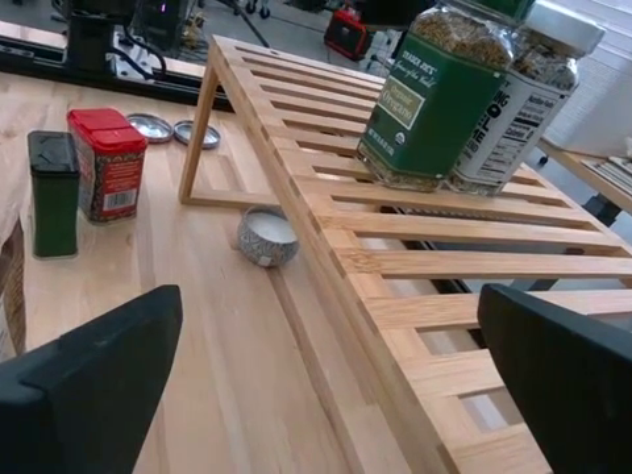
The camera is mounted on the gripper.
> How far off is the point at x=49, y=258 from whoever took this picture? Give it in millimeters. Tell me briefly.
It's 324 mm away.
> Nearer to camera: the point at x=345, y=345, or the point at x=607, y=188? Tell me briefly.
It looks like the point at x=345, y=345 is nearer.
> Does the point at x=357, y=134 appear deeper in the image than the point at x=69, y=95?
no
> Please tell me whether the point at x=374, y=59 or the point at x=603, y=425 is farther from the camera. Tell me briefly.
The point at x=374, y=59 is more distant.
> How far is it from the point at x=69, y=95 over to the point at x=374, y=59? Give it in millimeters. Tell me briefly.
About 4219 mm, straight-line.
> What is the distance between the point at x=603, y=425 and the point at x=345, y=345, measured point to point? Give it in millimeters. Tell me briefly.
It's about 307 mm.
